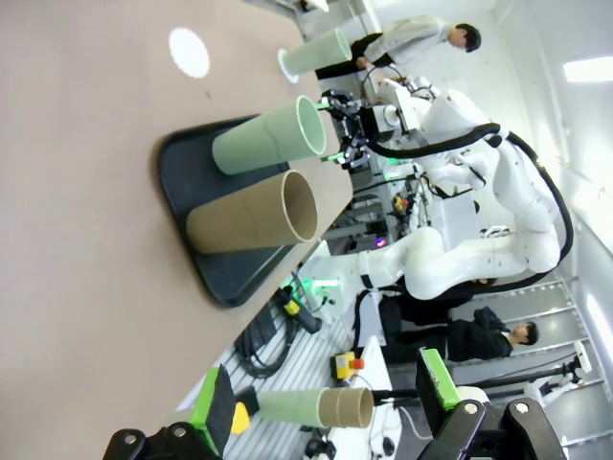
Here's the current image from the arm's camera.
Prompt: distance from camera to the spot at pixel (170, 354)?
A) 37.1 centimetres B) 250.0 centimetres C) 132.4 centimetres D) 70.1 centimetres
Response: A) 37.1 centimetres

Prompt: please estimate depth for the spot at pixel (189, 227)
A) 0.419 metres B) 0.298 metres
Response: A) 0.419 metres

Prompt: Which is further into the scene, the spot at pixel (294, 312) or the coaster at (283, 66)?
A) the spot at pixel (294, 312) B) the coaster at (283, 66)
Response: A) the spot at pixel (294, 312)

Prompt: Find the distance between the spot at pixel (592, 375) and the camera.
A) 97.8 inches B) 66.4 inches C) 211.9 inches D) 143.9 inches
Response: A) 97.8 inches

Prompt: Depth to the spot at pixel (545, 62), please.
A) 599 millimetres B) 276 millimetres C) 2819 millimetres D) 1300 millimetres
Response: C) 2819 millimetres

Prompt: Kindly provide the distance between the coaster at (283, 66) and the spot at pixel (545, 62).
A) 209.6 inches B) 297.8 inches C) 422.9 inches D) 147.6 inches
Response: D) 147.6 inches

